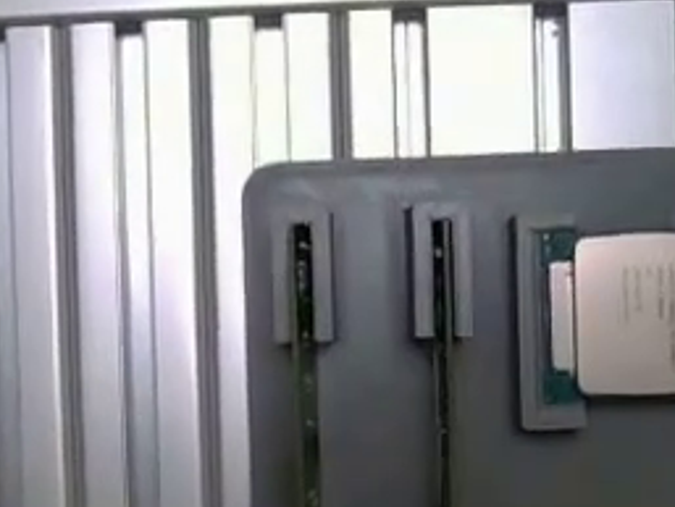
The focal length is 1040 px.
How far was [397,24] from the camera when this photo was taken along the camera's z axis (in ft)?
0.996

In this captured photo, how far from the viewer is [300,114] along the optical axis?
299 millimetres

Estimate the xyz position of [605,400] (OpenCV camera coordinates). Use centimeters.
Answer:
(7.3, 4.1, 28.6)

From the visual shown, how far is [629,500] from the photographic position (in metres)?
0.285

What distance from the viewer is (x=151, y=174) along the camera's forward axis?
0.298 meters

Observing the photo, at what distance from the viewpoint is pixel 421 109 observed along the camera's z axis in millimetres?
301

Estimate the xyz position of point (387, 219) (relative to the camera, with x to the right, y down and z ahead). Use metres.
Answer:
(0.013, -0.009, 0.290)

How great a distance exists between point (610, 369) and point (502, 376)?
0.095ft

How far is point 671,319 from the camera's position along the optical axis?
275mm

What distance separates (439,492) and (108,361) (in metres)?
0.101

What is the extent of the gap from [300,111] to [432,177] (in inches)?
1.66

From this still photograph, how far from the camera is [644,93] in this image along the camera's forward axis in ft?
0.985

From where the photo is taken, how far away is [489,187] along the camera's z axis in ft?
0.954

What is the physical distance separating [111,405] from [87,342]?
1.9 centimetres

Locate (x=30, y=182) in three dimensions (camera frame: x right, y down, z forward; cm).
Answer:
(-8.9, -2.0, 29.6)

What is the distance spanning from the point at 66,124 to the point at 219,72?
4.7 cm

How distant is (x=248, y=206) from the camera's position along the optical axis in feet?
0.956
